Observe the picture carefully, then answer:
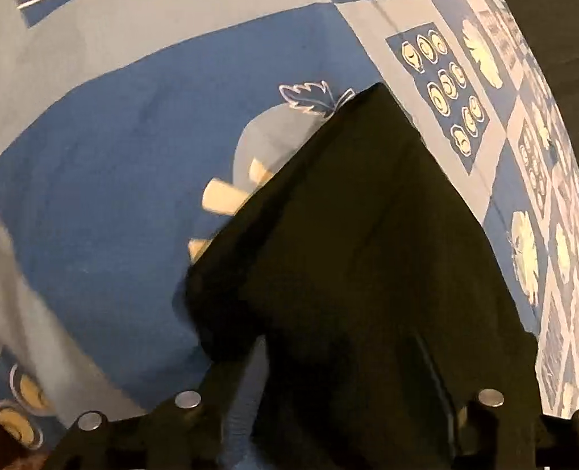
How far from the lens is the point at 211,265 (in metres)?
0.121

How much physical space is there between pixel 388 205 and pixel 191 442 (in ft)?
0.477

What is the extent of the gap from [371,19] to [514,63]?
63.5 cm

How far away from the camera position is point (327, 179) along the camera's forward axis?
157 millimetres

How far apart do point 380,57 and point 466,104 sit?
155 millimetres

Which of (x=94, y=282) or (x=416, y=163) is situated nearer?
(x=94, y=282)

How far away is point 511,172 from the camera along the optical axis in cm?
38.5

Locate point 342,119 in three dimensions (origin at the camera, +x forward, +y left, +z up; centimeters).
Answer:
(17.7, -2.7, 6.2)

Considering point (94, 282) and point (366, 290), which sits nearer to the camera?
point (94, 282)

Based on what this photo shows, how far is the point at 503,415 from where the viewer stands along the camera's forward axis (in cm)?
5.9

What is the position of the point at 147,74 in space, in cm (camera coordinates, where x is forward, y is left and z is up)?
(12.2, 5.9, 6.4)

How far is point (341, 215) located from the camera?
15.5 cm

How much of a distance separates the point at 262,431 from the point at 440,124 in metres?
0.266

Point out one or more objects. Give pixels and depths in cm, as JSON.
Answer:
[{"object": "black pants", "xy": [373, 273], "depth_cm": 15.7}, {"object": "bed", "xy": [123, 103], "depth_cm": 11.4}]

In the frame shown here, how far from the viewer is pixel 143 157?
11.7 cm

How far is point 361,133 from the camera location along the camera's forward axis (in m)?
0.177

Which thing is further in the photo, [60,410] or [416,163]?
[416,163]

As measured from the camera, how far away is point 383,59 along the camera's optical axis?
234 mm
